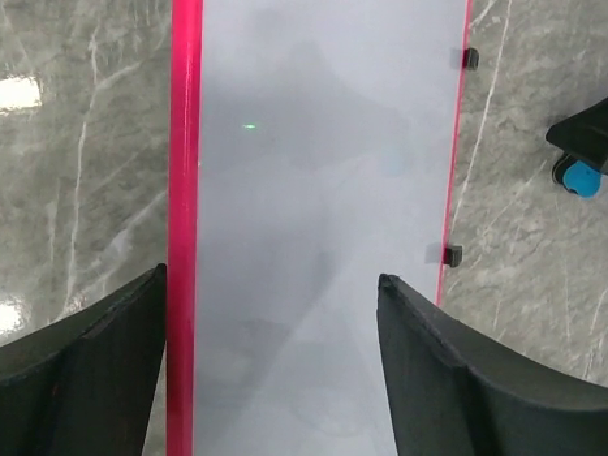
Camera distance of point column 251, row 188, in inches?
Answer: About 6.4in.
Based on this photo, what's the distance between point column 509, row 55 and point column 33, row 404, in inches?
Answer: They're about 17.3in apart.
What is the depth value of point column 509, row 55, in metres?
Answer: Close to 0.421m.
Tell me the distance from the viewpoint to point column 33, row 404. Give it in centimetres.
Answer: Estimated at 7.2cm.
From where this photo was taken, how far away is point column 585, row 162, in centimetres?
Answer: 38.3cm from the camera.
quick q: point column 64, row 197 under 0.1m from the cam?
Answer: no
